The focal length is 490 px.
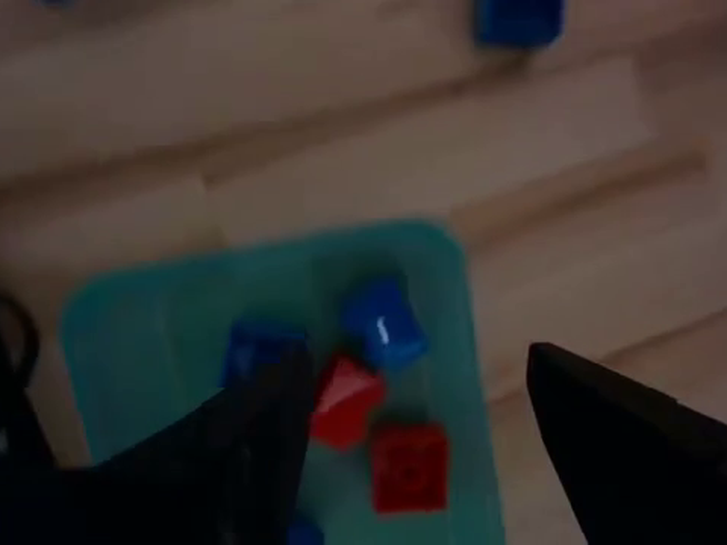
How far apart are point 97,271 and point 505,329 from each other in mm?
185

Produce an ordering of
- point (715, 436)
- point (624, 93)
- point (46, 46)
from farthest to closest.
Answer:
point (624, 93), point (46, 46), point (715, 436)

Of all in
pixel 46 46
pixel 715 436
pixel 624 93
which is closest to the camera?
pixel 715 436

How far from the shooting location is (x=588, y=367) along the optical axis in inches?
3.44

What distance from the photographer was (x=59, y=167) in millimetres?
207

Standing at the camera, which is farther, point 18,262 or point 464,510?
point 464,510

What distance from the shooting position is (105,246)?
0.212m

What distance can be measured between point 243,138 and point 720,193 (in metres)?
0.232

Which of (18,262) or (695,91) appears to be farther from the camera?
(695,91)

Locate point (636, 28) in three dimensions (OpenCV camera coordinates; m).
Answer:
(0.129, -0.115, 0.225)

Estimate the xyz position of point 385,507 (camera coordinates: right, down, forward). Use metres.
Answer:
(0.009, 0.101, 0.207)

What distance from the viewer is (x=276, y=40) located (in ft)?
0.691

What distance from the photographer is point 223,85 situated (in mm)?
210

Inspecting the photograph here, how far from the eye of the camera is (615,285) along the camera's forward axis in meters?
0.236

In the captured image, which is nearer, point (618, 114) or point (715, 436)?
point (715, 436)

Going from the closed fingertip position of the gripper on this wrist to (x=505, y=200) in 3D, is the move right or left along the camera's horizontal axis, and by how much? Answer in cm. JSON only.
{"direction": "right", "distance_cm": 5.2}

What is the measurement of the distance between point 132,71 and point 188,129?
3.2 centimetres

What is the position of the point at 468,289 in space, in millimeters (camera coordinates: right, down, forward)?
(50, 8, 229)

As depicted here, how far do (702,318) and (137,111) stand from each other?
28.5 cm

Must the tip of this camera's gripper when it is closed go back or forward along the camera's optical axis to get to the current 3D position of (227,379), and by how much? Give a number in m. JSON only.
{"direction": "forward", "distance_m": 0.090}

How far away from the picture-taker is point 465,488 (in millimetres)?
235

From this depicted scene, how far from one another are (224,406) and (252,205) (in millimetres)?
155

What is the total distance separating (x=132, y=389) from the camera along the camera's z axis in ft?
0.697

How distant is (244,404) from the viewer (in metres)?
0.072

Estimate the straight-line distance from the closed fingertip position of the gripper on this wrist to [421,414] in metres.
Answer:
0.130

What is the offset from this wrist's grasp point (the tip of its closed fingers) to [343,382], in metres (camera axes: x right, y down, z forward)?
(-0.022, 0.024, 0.087)

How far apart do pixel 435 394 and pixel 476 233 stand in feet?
0.255
